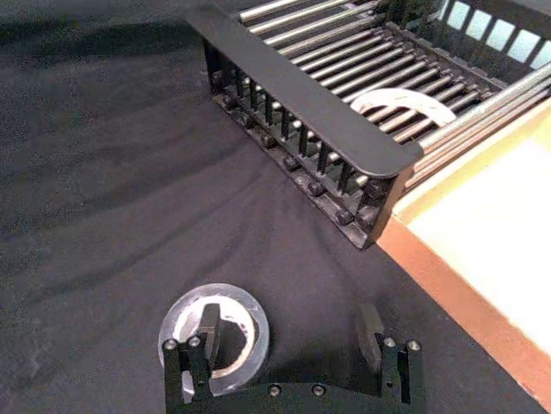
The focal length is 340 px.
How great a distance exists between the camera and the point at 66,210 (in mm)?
261

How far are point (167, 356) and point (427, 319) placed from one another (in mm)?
154

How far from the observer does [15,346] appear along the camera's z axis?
0.667 ft

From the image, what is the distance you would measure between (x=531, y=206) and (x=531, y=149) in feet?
0.219

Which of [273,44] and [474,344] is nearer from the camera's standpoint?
[474,344]

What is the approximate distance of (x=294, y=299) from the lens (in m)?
0.218

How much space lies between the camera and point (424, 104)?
30.0 centimetres

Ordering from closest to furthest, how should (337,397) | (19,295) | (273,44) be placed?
(337,397) < (19,295) < (273,44)

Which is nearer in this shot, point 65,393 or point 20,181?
point 65,393

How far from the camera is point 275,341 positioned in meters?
0.203

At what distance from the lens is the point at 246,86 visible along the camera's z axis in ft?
1.062

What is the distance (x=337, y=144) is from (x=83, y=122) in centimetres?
26.6

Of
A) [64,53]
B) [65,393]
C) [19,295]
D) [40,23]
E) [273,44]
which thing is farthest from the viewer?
[40,23]

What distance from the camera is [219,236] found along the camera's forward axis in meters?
0.246

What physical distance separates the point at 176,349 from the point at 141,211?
13.9 centimetres

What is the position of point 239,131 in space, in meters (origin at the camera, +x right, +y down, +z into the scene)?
(-0.035, -0.074, 0.312)

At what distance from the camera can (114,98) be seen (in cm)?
34.3

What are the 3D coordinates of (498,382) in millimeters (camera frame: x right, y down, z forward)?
(124, 96, 188)

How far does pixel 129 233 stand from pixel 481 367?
0.802ft

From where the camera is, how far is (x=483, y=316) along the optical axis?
0.608ft

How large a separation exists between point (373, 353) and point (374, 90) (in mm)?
234

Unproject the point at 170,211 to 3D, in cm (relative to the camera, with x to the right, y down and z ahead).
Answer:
(-8.2, 0.0, 26.0)

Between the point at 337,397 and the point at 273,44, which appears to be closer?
the point at 337,397
